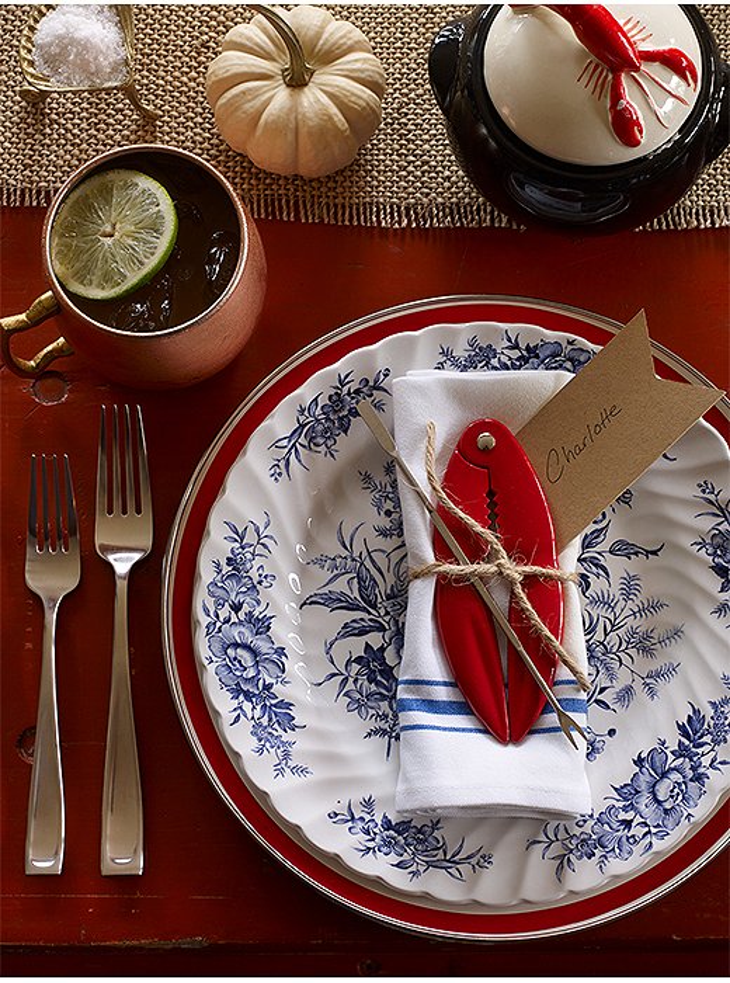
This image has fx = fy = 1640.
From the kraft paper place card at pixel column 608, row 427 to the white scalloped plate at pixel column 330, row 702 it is seventeen centimetres.
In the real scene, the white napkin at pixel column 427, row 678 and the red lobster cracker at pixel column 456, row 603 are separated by three centimetres, point to point.
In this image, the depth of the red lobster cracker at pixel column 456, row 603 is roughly seventy centimetres.
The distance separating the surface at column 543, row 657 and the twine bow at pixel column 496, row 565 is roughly four centimetres.
